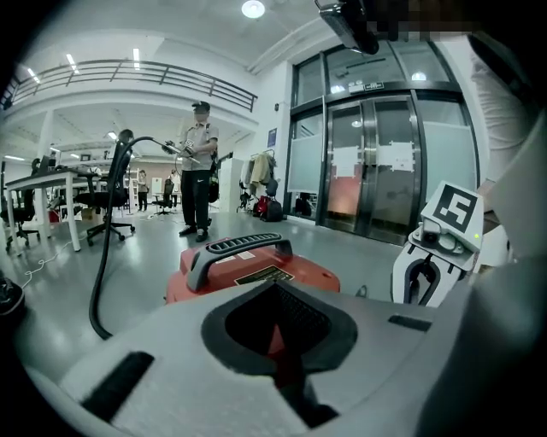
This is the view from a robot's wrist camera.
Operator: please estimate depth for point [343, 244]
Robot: 1.52 meters
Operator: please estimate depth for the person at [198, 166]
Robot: 1.30 meters
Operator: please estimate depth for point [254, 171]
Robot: 2.66 meters
